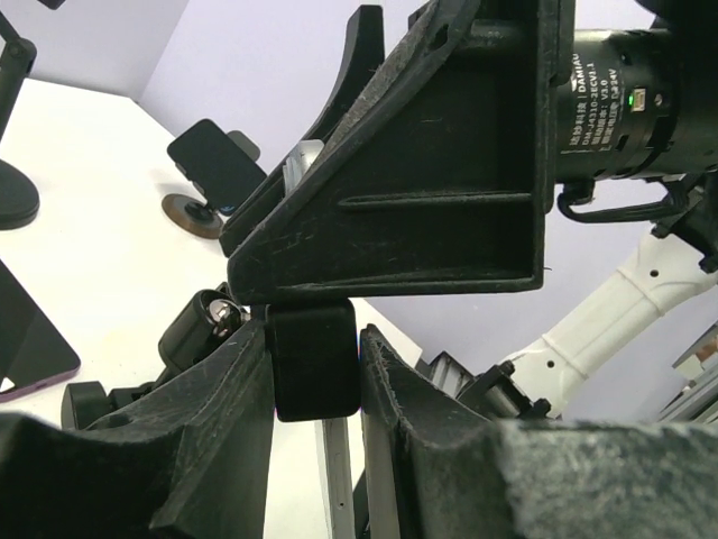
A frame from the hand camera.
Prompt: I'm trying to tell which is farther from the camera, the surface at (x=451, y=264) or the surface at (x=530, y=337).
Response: The surface at (x=530, y=337).

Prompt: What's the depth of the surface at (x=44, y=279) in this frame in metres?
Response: 0.403 m.

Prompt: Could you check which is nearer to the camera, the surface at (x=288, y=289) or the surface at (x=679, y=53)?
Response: The surface at (x=288, y=289).

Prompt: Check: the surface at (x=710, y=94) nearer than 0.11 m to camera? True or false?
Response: False.

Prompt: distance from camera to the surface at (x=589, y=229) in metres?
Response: 0.727 m.

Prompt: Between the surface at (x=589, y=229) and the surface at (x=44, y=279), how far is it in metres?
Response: 0.692 m.

